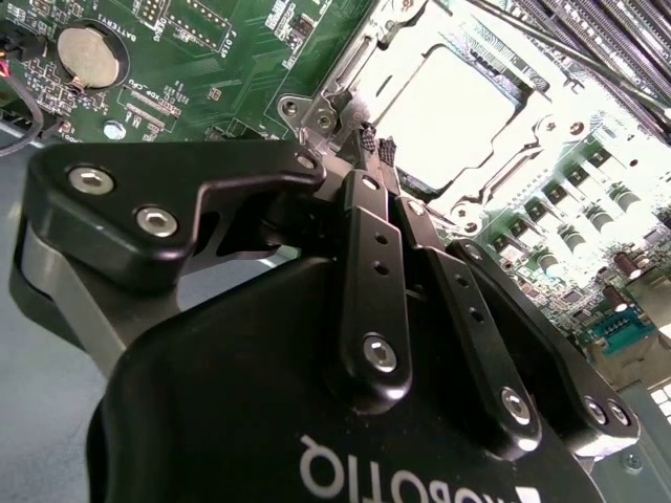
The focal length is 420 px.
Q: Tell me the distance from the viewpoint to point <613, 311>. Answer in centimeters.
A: It's roughly 21.7 cm from the lens.
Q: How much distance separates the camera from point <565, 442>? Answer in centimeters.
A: The camera is 8.9 cm from point <565, 442>.
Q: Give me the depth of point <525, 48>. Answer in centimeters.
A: Roughly 14.0 cm.
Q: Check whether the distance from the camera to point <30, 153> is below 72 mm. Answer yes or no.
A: No
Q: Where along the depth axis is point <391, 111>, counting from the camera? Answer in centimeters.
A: Looks like 14.8 cm.
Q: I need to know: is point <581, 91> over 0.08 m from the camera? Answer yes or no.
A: Yes
